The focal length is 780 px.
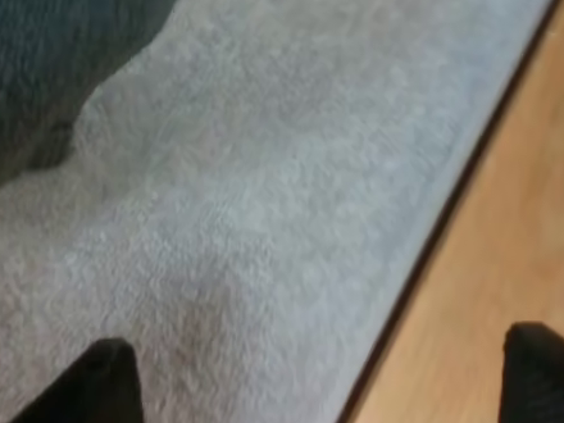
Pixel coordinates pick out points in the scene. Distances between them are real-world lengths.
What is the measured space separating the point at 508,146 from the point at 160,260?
0.129m

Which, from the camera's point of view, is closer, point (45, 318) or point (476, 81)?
point (45, 318)

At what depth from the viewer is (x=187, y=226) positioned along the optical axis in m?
0.221

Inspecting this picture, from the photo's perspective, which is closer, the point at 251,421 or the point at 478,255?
the point at 251,421

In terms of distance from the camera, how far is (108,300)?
0.689ft

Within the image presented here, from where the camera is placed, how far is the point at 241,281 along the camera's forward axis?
0.226 meters

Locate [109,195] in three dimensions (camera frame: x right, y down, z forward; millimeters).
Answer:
(-47, -4, 212)

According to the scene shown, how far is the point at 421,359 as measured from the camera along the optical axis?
9.81 inches

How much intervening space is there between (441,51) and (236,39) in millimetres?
74

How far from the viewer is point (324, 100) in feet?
0.794

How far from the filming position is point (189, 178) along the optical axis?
0.222 meters

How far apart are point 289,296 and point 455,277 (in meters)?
0.060

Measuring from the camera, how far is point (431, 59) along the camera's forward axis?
0.853ft

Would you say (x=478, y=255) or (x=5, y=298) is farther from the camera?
(x=478, y=255)

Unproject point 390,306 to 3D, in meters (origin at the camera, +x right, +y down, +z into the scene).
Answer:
(0.034, 0.030, 0.246)

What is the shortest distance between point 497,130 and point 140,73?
125mm

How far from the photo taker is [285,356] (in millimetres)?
230

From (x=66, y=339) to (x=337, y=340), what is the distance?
8.0cm

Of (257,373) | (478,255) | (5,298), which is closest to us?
(5,298)

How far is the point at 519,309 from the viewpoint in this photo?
26.7cm

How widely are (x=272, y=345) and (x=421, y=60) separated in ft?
0.347

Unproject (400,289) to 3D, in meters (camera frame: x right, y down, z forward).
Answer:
(0.038, 0.025, 0.248)

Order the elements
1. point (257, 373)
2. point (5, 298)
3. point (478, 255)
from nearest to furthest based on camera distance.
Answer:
point (5, 298)
point (257, 373)
point (478, 255)
